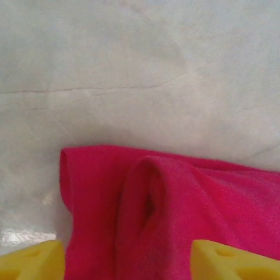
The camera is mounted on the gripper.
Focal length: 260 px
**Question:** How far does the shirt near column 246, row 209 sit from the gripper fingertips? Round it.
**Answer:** approx 12 cm

